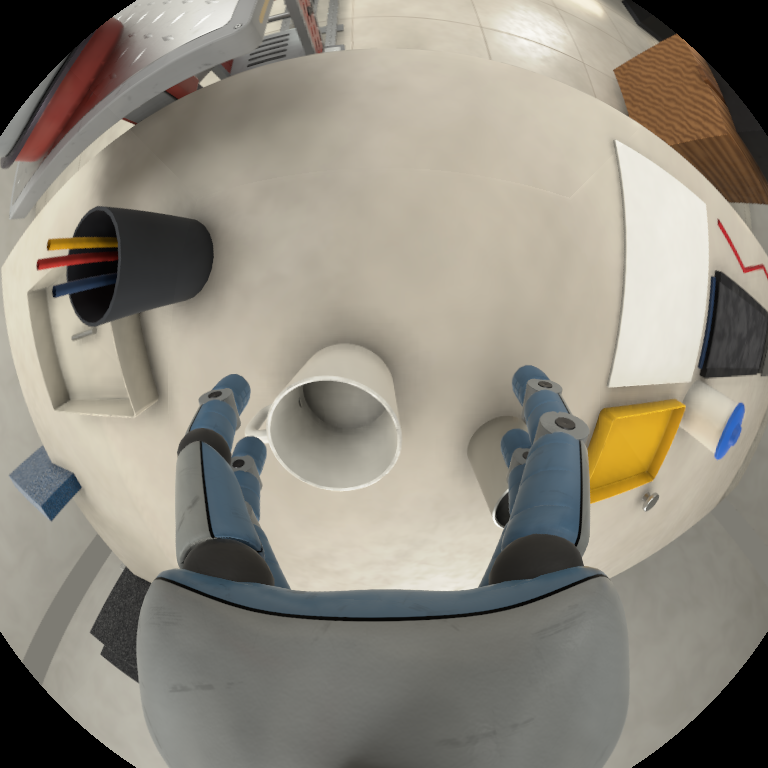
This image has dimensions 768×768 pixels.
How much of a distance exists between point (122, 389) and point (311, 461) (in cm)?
31.6

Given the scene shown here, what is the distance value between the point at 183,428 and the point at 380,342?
27.7 cm

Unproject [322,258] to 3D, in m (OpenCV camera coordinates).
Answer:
(-0.054, -0.111, 0.221)

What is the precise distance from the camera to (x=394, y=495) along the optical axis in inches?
12.83

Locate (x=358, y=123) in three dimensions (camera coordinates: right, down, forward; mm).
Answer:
(-23, -236, 169)

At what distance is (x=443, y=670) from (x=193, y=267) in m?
0.279

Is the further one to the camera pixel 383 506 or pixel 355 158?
pixel 383 506

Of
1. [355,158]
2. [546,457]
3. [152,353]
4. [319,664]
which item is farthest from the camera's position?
[152,353]

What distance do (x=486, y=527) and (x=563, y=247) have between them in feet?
1.267

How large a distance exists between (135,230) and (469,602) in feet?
0.785

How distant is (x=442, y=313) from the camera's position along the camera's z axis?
242 mm

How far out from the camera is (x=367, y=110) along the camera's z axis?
0.163 meters

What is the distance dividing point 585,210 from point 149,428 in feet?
2.000

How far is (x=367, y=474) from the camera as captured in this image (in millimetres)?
208

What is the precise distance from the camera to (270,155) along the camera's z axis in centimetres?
17.8

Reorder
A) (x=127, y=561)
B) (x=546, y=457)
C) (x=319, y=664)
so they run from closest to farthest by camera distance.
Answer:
(x=319, y=664)
(x=546, y=457)
(x=127, y=561)

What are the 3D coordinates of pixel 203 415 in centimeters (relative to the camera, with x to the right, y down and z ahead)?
(-6.5, 1.1, 8.4)

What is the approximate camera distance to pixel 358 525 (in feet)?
1.147

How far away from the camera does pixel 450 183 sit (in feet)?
0.638

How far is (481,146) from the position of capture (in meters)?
0.177

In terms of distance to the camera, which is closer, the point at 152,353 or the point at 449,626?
the point at 449,626

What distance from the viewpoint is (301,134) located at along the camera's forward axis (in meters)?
0.172

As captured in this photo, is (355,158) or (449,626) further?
(355,158)
